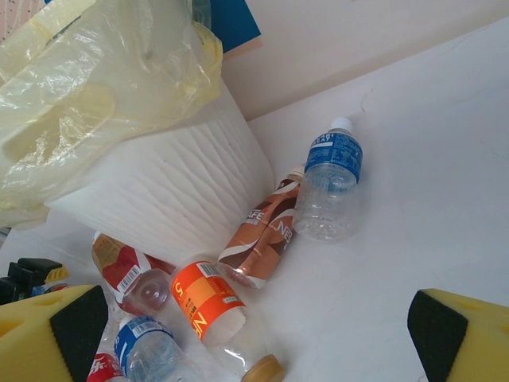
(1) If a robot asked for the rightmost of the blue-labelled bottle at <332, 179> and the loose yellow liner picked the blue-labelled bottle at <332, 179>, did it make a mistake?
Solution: no
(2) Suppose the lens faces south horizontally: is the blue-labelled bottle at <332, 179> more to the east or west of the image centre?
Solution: west
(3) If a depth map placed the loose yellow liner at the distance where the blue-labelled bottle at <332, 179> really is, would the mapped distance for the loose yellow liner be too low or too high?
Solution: too high
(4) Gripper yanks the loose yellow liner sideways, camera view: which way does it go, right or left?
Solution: right
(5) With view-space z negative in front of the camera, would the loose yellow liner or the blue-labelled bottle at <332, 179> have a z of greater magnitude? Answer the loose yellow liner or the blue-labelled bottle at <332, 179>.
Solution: the blue-labelled bottle
